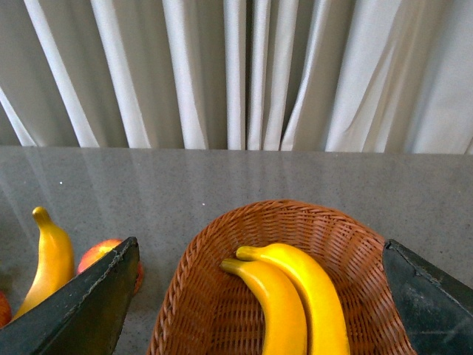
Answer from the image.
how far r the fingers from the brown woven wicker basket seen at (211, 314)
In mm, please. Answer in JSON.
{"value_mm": 244}
